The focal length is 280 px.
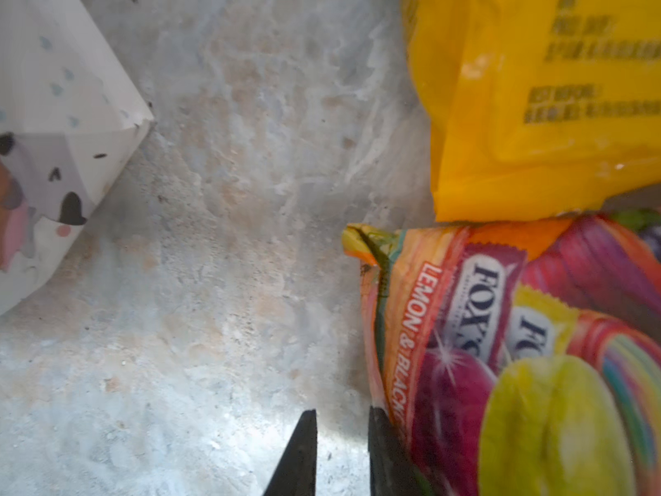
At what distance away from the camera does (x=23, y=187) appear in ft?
0.32

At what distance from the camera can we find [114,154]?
0.402ft

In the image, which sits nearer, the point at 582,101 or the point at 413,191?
the point at 582,101

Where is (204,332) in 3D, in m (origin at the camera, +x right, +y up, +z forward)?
(-0.057, -0.036, 0.126)

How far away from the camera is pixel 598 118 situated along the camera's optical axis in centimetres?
6.2

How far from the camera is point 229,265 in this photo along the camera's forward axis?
125 millimetres

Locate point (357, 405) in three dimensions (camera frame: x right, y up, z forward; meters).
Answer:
(0.011, -0.061, 0.111)

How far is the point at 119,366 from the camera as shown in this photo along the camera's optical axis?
13.5 centimetres

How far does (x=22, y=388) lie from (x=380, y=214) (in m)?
0.20

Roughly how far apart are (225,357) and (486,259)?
0.364 feet

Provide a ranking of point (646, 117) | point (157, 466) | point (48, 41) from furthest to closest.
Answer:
point (157, 466)
point (48, 41)
point (646, 117)

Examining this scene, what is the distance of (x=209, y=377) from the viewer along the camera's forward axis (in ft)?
0.41

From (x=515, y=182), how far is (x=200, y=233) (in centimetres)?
12.1

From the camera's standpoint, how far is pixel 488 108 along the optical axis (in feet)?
0.20

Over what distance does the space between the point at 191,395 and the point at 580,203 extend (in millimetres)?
161

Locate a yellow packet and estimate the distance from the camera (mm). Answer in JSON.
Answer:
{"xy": [560, 107], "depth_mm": 63}

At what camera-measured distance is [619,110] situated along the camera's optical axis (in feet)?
0.20

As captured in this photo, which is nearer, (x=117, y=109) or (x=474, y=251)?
(x=474, y=251)
